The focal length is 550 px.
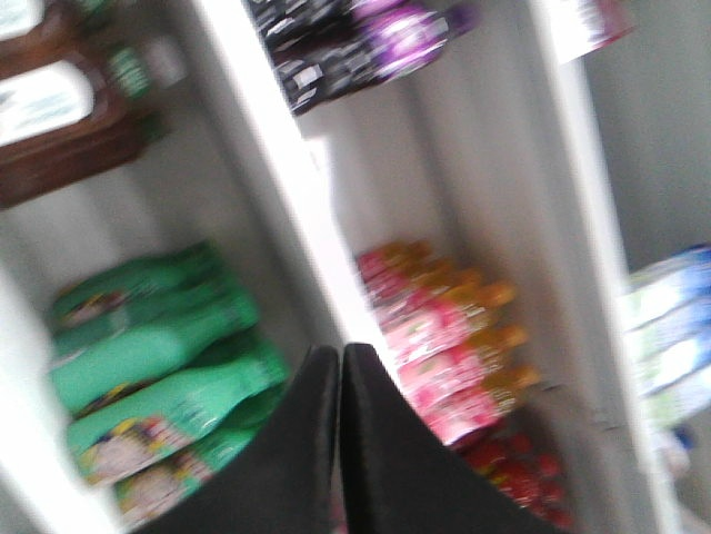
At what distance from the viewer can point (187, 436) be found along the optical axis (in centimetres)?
51.0

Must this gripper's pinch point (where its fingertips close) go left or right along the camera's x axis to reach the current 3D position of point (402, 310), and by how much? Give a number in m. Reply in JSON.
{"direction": "right", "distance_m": 0.074}

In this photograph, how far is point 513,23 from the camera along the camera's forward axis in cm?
52.8

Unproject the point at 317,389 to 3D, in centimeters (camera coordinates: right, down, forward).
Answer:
(-0.4, 2.5, 9.4)

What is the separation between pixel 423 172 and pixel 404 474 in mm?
778

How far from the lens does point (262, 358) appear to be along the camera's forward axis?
55.3 cm

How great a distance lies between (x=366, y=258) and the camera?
858mm

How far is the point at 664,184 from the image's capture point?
0.802 m

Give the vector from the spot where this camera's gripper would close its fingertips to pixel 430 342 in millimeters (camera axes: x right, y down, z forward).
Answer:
(104, 83, 526)

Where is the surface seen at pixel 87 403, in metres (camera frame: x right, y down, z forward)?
(-0.237, 0.146, 0.517)

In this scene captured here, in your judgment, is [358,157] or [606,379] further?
[358,157]

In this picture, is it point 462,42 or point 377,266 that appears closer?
point 462,42

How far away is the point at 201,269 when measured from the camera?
27.32 inches

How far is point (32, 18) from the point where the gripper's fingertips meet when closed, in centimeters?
40.0

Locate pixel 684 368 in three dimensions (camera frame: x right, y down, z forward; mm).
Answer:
(437, 156, 705)

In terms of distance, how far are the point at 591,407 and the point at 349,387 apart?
0.707m

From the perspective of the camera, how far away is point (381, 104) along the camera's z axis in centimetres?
80.9

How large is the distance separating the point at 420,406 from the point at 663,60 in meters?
0.557

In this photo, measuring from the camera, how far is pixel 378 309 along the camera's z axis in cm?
68.5

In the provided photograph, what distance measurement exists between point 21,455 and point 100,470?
0.235 feet

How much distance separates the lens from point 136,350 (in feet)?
1.757

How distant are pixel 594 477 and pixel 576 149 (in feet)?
1.624

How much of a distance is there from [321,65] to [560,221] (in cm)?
31.3

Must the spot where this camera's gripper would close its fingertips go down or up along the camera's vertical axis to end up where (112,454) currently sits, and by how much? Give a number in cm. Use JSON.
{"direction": "down", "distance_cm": 15.6}
